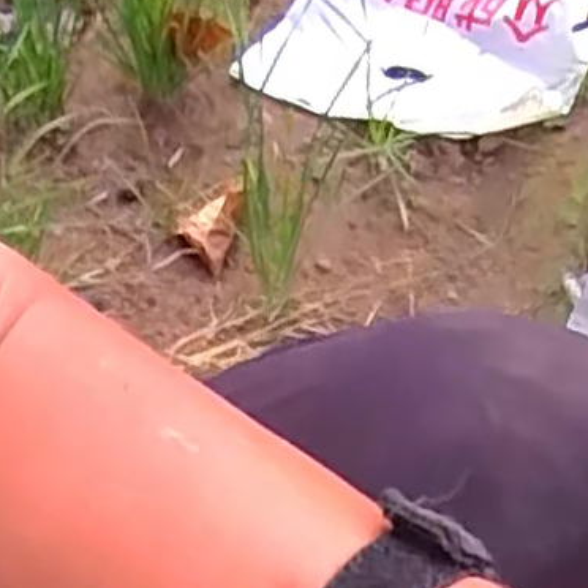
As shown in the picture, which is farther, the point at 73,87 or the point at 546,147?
the point at 73,87

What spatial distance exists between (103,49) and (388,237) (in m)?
0.382

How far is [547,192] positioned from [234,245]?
29.8 cm

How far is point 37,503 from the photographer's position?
25.9 centimetres

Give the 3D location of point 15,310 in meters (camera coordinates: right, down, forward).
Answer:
(-0.072, 0.005, 0.287)

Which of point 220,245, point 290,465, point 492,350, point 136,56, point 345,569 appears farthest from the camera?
point 136,56

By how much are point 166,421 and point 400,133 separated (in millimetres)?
820

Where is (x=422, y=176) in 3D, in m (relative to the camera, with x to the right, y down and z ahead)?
(0.123, -0.112, 1.044)

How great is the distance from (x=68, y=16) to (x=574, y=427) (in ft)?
3.292

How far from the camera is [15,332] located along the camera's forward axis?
282mm

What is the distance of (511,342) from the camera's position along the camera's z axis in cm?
33.1

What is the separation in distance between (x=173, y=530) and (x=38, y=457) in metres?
0.038

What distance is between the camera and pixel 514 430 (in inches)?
12.16

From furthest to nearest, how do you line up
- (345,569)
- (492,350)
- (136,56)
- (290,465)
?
(136,56) → (492,350) → (290,465) → (345,569)

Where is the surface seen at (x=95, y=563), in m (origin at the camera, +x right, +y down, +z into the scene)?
(-0.046, 0.063, 0.252)

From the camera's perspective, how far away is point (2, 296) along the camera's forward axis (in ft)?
0.948

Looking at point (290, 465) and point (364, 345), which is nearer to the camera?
point (290, 465)

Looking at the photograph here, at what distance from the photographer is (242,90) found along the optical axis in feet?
3.788

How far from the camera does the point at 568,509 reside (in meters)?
0.314

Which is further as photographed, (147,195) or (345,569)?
(147,195)

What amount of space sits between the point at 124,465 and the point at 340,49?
33.54 inches

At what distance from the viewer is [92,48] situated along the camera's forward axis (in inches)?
46.81

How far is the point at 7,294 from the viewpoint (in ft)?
0.952
